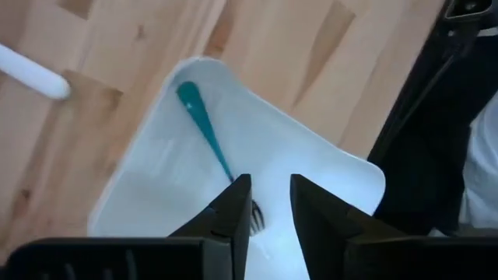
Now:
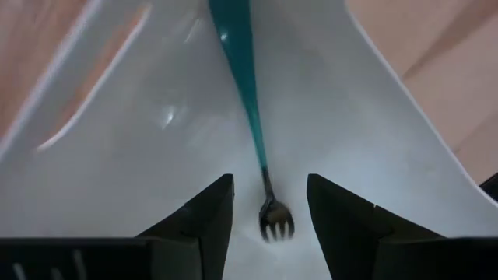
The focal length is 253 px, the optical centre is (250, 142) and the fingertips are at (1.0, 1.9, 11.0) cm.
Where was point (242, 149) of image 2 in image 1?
[211, 174]
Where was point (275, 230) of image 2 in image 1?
[253, 225]
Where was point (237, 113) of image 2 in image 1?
[204, 147]
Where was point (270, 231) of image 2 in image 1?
[250, 226]
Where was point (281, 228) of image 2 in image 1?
[256, 222]
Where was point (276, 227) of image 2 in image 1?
[253, 222]
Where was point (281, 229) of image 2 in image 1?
[256, 223]
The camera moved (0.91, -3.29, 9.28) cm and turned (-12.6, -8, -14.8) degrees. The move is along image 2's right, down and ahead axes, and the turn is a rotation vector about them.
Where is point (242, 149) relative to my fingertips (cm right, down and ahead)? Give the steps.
Same point in image 1: (211, 174)
Lens distortion: small
Without the rotation = (211, 174) rotated by (12.6, 8, 14.8) degrees = (247, 112)
Parallax in y = 112 − 149 = -37 px
Pixels from centre = 112 − 142 = -30 px
Depth = (focal length × move down − pixels from centre × move ahead) / parallax = (253 × (-3.29) − (-30) × 9.28) / (-37) = (-832.37 − (-278.4)) / (-37) = -553.97 / (-37) = 15.0 cm
Right of the camera = (x − centre x) × depth / focal length = (242 − 250) × 15.0 / 253 = -0.5 cm
Down from the camera = (y − centre y) × depth / focal length = (149 − 142) × 15.0 / 253 = 0.4 cm
From the fingertips = (right, down, depth) − fingertips = (-0.5, 0.4, 15.0) − (1.0, 1.9, 11.0) = (-1.5, -1.5, 4.0) cm
If I closed now, would that point be between the fingertips? no
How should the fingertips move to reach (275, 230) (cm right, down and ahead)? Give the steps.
Same point in image 1: (253, 225)
Lens distortion: small
Without the rotation = (253, 225) rotated by (12.6, 8, 14.8) degrees = (274, 170)
Parallax in y = 170 − 230 = -60 px
Pixels from centre = 170 − 142 = 28 px
Depth = (focal length × move down − pixels from centre × move ahead) / parallax = (253 × (-3.29) − 28 × 9.28) / (-60) = (-832.37 − 259.84) / (-60) = -1092.21 / (-60) = 18.2 cm
Right of the camera = (x − centre x) × depth / focal length = (275 − 250) × 18.2 / 253 = 1.8 cm
Down from the camera = (y − centre y) × depth / focal length = (230 − 142) × 18.2 / 253 = 6.3 cm
From the fingertips = (right, down, depth) − fingertips = (1.8, 6.3, 18.2) − (1.0, 1.9, 11.0) = (0.8, 4.4, 7.2) cm
If I closed now, would that point be between the fingertips? no
